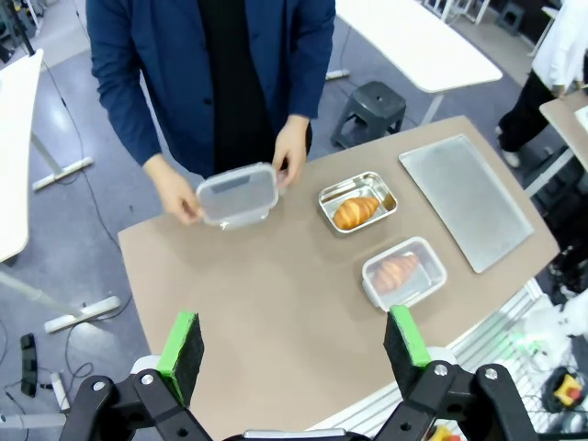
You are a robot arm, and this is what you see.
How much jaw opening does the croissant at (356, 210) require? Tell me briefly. It's about 65 mm across.
